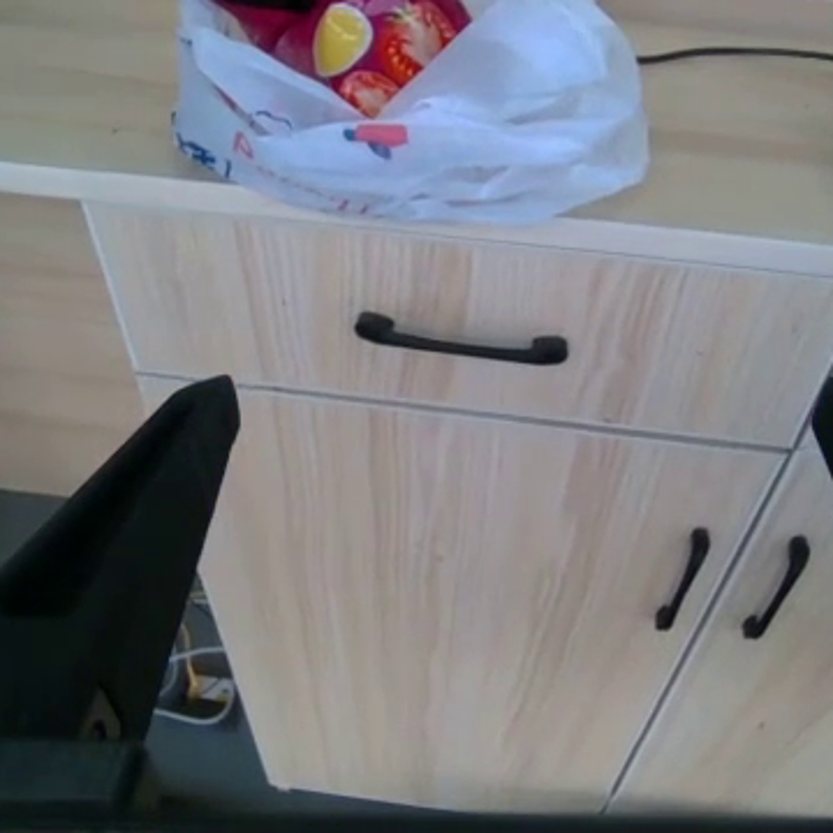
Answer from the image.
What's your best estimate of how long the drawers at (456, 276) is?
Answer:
Approx. 44.7 cm.
